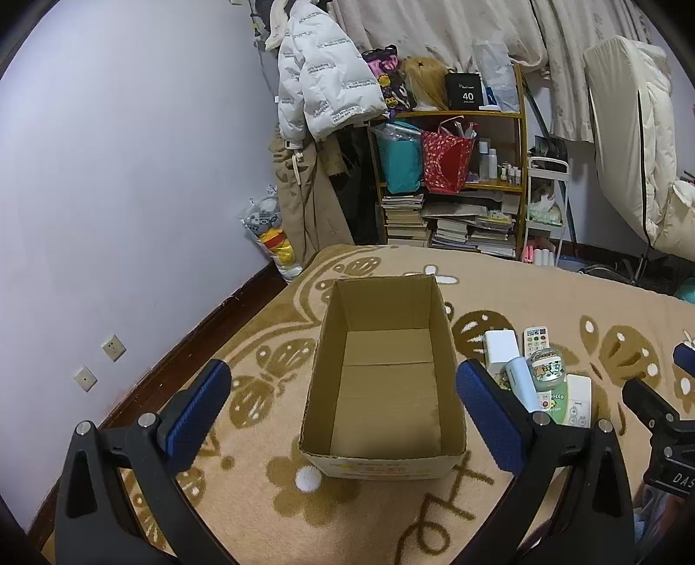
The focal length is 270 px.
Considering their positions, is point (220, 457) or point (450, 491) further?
point (220, 457)

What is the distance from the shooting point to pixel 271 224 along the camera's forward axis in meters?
1.245

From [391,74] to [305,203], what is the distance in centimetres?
70.5

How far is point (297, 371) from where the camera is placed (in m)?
0.410

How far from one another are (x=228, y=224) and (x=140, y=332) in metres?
0.658

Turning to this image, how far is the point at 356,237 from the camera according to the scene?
138.3cm

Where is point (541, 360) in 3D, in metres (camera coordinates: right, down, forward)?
(0.265, 0.102, 0.277)

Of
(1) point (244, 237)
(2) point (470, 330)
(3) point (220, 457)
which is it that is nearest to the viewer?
(3) point (220, 457)

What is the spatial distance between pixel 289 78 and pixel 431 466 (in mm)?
1131

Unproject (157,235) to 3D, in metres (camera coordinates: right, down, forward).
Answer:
(-0.776, -0.201, 0.906)

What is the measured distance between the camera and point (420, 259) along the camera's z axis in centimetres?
60.1

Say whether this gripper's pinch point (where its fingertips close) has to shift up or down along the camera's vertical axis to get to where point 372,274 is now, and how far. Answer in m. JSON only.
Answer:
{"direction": "up", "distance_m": 0.057}

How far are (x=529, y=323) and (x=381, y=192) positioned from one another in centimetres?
97.3

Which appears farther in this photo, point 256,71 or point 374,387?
point 256,71

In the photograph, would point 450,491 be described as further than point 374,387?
No

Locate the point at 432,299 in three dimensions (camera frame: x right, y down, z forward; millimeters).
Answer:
(129, 22, 374)

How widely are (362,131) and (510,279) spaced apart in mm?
995

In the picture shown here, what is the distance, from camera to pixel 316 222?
1276 millimetres

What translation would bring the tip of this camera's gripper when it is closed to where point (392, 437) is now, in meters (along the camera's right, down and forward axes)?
(0.060, 0.152, 0.156)

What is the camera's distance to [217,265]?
1.195 metres

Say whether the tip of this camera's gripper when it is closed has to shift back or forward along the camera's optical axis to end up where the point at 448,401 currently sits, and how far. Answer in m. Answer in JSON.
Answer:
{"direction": "forward", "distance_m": 0.135}

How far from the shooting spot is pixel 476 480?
0.218 meters

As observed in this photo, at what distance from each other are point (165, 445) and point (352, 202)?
1355mm

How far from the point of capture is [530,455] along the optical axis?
49 mm

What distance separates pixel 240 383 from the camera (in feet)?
1.339

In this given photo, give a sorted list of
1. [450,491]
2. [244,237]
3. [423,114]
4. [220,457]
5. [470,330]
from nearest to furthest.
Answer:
[450,491]
[220,457]
[470,330]
[423,114]
[244,237]

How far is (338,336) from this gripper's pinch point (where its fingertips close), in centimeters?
24.6
